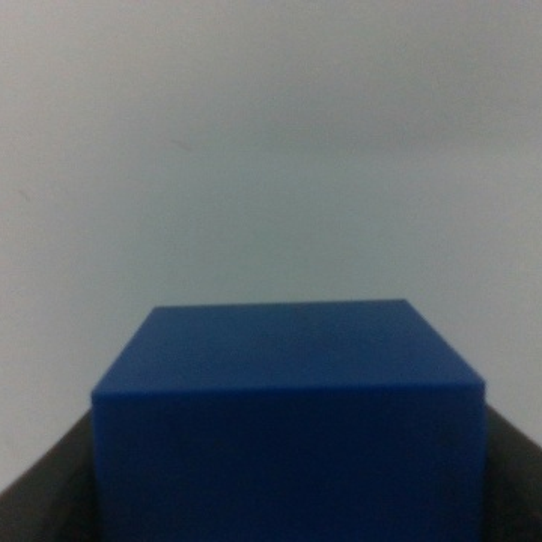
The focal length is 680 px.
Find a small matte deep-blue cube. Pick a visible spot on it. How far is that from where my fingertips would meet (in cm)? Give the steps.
Where the fingertips would meet: at (284, 449), depth ~ 11.9 cm
Small matte deep-blue cube: at (289, 413), depth ~ 9.4 cm
Ahead = object depth - fingertip depth = 9.4 - 11.9 = -2.5 cm
Right of the fingertips ~ 0.0 cm
Down from the fingertips ~ -1.1 cm
Total distance = sqrt(ahead**2 + right**2 + down**2) = sqrt((-2.5)**2 + 0.0**2 + (-1.1)**2) = 2.7 cm
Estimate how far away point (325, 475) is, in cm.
9.4
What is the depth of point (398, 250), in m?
0.237
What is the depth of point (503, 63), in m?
0.232
